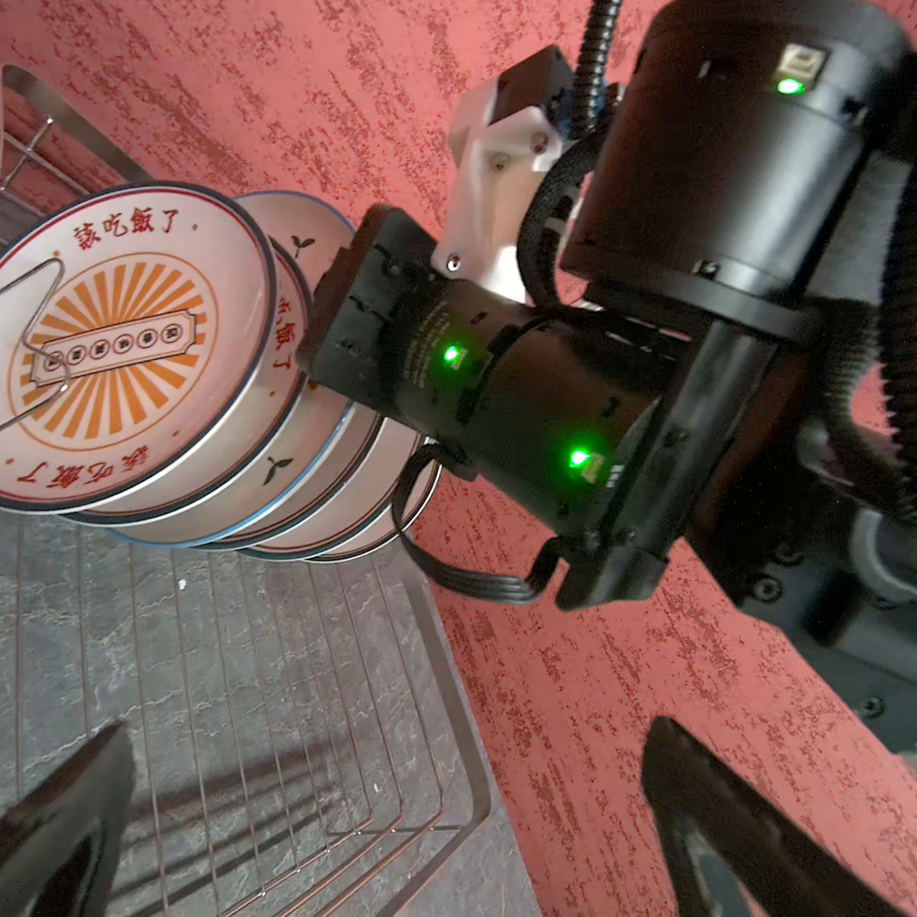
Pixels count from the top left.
Question: Tell me the along-axis distance from the gripper's tips to the dish rack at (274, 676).
Answer: 213 mm

Question: Tell me the along-axis distance from the gripper's tips to the white plate at (157, 319).
Answer: 201 mm

Question: What's the planar correction from the current tool axis to the white plate at (157, 319)?
Answer: left 117 mm, then up 27 mm

Question: Must the jaws be moved left so they line up with the dish rack?
Answer: yes

